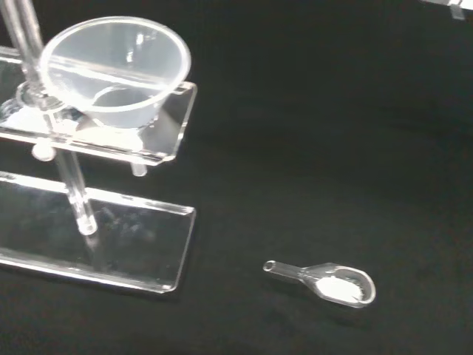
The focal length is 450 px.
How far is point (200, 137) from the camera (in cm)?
55.3
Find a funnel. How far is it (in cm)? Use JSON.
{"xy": [117, 69], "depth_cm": 32.5}
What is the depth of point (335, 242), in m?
0.481
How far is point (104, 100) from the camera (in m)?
0.310
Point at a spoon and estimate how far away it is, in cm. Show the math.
Position in the image: (332, 282)
Opposite edges: (264, 264), (375, 294)
Size in pixels = √((375 - 264)² + (294 - 264)²) = 115 px
Actual size ≈ 10.9 cm
Distance from the camera = focal length × actual size / size in pixels = 450 × 10.9 / 115 = 42.7 cm
